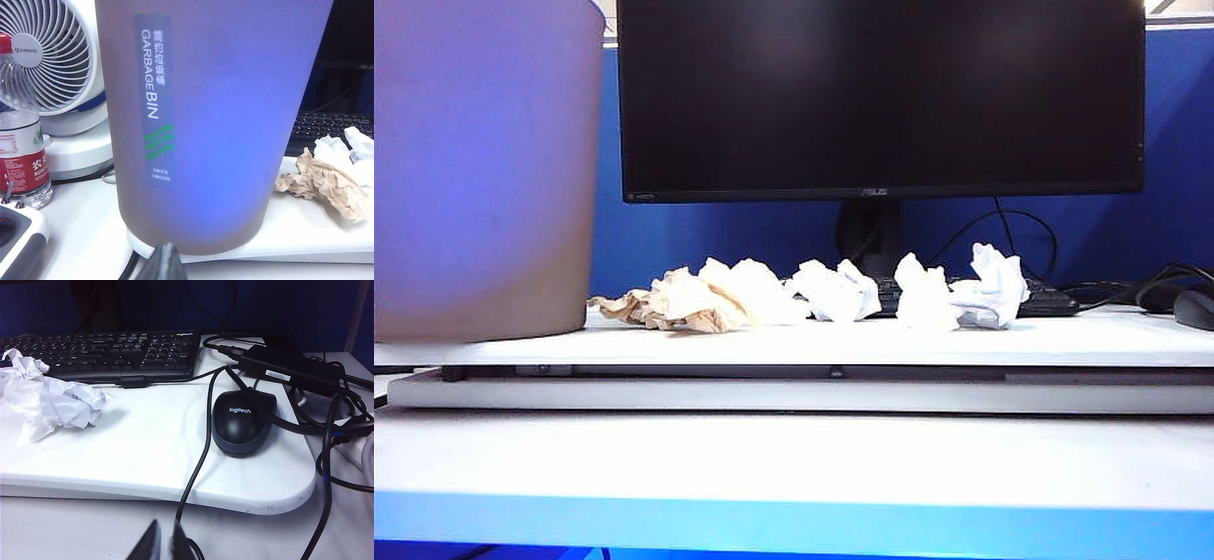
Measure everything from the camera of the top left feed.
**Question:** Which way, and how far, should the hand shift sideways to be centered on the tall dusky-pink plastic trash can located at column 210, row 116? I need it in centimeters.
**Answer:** 2.1 cm right, more or less.

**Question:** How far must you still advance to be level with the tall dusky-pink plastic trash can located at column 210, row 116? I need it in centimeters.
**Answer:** Roughly 9.9 cm ahead of the tips.

